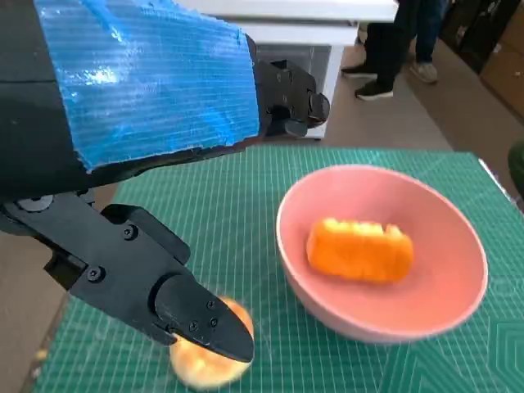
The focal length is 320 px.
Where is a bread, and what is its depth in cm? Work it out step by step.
Pixel: (352, 250)
Endpoints: (307, 245), (413, 257)
Apparent size = sqrt((413 - 307)**2 + (257 - 245)**2) = 107 px
Physical size ~ 10.5 cm
Depth = focal length * physical size / apparent size = 320 * 10.5 / 107 = 31.4 cm
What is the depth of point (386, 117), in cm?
194.9
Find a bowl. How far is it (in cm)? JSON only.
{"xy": [440, 292], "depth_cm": 30.5}
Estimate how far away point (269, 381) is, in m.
0.294
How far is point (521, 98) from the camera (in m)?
2.014
